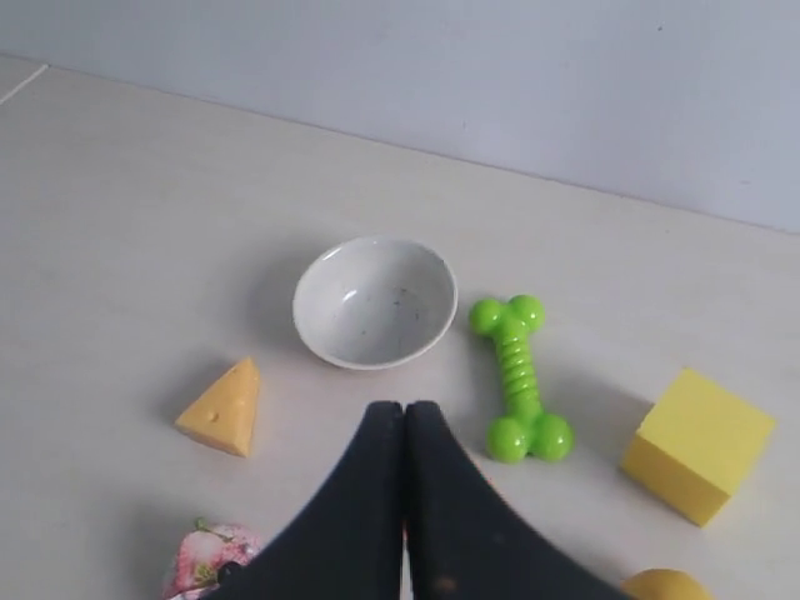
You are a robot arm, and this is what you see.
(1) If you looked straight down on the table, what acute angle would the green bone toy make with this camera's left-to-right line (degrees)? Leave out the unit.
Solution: 88
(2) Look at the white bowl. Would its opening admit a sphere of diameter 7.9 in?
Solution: No.
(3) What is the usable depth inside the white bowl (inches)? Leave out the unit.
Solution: 1.8
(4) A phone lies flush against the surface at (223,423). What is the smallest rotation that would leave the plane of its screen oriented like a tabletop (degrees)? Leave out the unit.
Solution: 7
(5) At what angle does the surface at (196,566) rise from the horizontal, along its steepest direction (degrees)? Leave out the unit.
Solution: 16
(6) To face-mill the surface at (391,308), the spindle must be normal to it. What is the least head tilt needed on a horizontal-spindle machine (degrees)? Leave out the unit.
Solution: 82
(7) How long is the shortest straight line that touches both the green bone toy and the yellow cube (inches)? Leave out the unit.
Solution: 1.3
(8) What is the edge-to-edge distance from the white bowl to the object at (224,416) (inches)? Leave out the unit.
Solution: 1.6
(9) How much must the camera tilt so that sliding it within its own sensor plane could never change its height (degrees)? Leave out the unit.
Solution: 36
